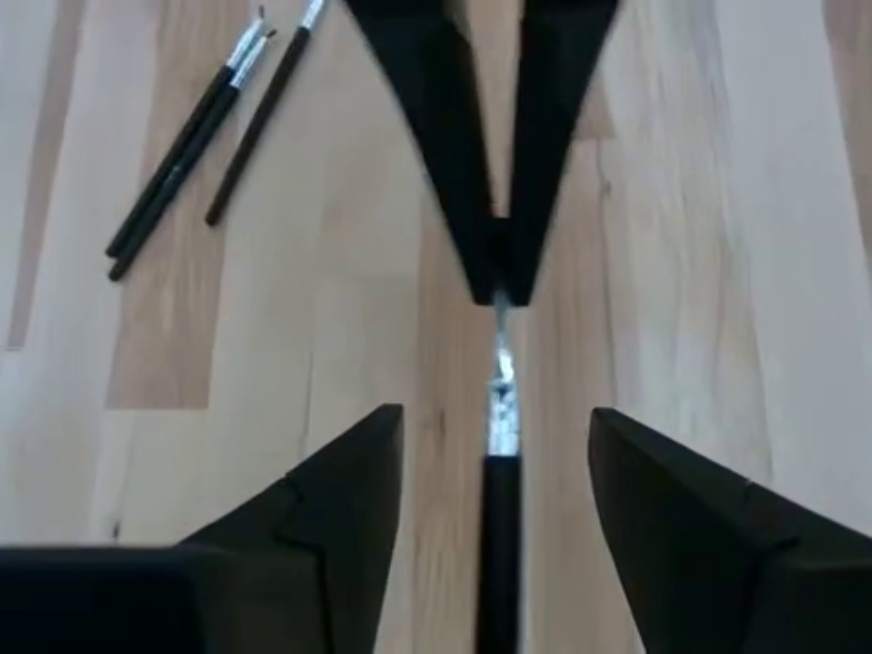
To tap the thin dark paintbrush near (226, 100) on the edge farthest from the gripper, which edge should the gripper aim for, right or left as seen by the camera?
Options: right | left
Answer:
left
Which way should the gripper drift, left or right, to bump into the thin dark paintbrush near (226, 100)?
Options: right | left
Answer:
left
